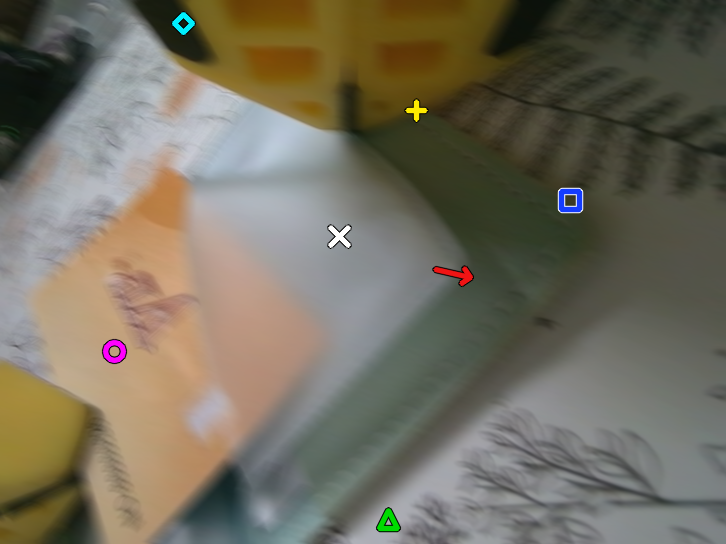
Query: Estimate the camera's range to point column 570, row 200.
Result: Seen from the camera, point column 570, row 200 lies at a depth of 2.4 in.
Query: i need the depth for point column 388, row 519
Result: In camera coordinates, point column 388, row 519 has a depth of 2.6 in.
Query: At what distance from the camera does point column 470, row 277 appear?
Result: From the viewpoint of this photo, point column 470, row 277 is 2.6 in away.
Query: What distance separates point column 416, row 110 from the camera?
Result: The depth of point column 416, row 110 is 3.1 in.
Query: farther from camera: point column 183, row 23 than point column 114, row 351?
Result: no
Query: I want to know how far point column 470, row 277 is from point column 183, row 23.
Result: Measured point to point, point column 470, row 277 and point column 183, row 23 are 2.0 in apart.
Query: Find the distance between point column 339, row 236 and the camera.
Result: In this image, the depth of point column 339, row 236 is roughly 3.2 in.
